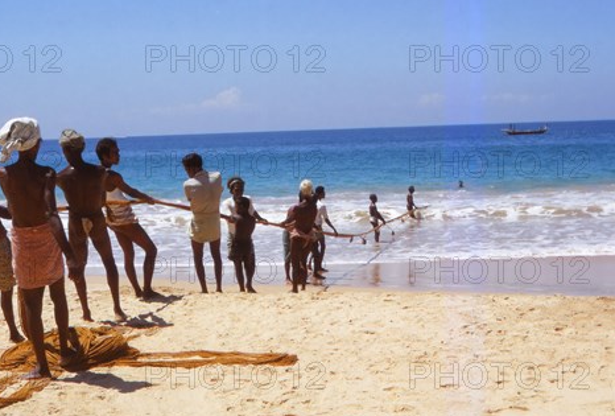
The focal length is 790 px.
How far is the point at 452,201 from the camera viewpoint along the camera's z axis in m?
25.3

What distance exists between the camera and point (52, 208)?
17.1 ft

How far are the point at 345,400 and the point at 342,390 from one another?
18 centimetres

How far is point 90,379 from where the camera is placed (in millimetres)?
5595

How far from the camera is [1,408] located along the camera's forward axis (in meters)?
5.01

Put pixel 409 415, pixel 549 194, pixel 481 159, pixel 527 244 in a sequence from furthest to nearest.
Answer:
pixel 481 159
pixel 549 194
pixel 527 244
pixel 409 415

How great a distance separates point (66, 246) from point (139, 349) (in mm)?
1441

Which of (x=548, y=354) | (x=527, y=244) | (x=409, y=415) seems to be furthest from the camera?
(x=527, y=244)

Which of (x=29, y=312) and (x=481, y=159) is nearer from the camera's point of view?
(x=29, y=312)

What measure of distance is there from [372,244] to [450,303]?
7841mm

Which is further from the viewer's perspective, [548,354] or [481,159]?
[481,159]

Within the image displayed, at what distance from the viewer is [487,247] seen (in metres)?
15.2

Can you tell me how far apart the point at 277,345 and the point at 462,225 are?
13.4 m

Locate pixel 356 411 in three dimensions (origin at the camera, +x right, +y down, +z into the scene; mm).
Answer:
(313, 1291, 5036)

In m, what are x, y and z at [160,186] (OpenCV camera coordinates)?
(-6.99, -1.00, 37.24)

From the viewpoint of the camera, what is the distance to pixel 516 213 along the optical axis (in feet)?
69.7

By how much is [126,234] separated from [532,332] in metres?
3.88

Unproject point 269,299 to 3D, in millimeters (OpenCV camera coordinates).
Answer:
(-382, 922, 7988)

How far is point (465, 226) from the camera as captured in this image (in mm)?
18894

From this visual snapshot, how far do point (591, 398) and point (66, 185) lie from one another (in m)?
4.22

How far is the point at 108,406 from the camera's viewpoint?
512 cm

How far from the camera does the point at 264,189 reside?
34.1m
